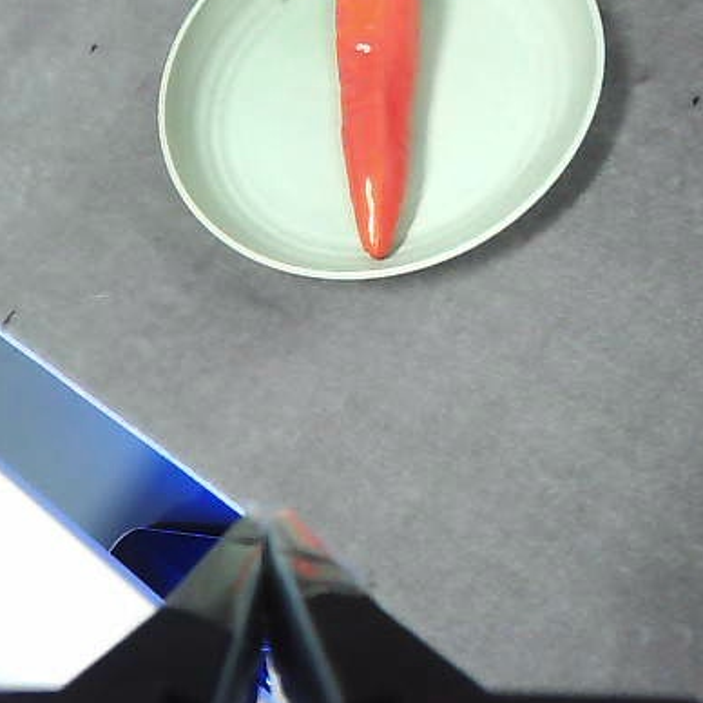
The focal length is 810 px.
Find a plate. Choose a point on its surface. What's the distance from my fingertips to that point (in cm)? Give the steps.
Where the fingertips would meet: pixel (267, 531), depth: about 13.4 cm
Plate: pixel (508, 105), depth: about 36.6 cm
Forward = object depth - fingertip depth = 36.6 - 13.4 = 23.2 cm
Right of the fingertips: about 10.7 cm
Down from the fingertips: about -14.6 cm
Straight-line distance = sqrt(forward^2 + right^2 + down^2) = sqrt(23.2^2 + 10.7^2 + (-14.6)^2) = 29.4 cm
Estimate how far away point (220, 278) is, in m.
0.383
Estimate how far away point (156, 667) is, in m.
0.083
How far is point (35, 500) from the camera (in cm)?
40.5
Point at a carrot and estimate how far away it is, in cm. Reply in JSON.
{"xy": [379, 91], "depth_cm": 35.2}
